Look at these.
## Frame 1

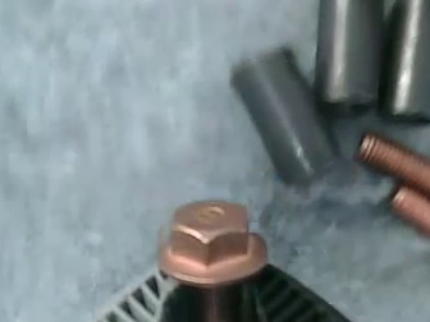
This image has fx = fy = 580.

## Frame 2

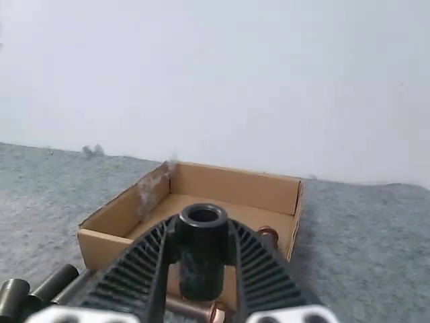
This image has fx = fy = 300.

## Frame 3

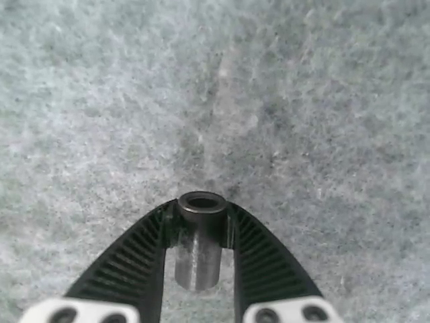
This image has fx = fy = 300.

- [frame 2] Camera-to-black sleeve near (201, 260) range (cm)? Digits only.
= 11.4
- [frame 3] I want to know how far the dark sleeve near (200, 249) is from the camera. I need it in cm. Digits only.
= 11.7
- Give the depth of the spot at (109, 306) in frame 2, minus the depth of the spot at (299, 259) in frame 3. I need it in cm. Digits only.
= -6.9
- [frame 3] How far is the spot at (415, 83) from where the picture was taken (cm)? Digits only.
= 11.8
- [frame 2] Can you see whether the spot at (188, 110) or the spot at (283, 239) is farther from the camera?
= spot at (188, 110)
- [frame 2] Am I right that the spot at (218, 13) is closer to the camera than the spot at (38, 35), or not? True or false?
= true
